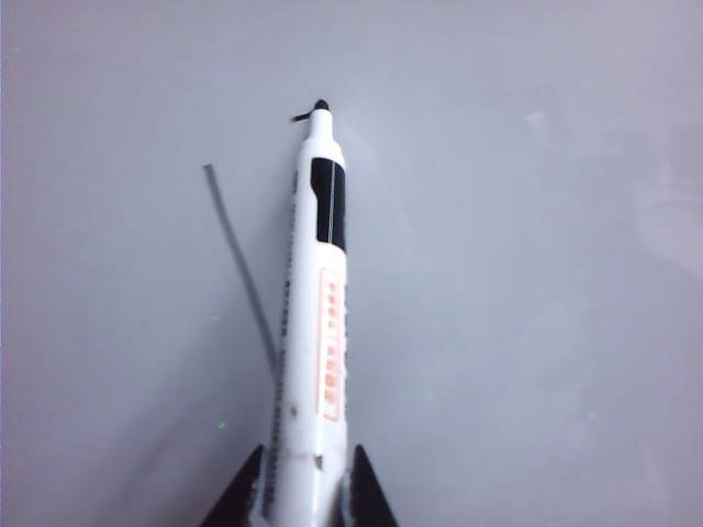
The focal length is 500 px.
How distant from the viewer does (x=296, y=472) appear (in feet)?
0.273

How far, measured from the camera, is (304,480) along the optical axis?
0.081m
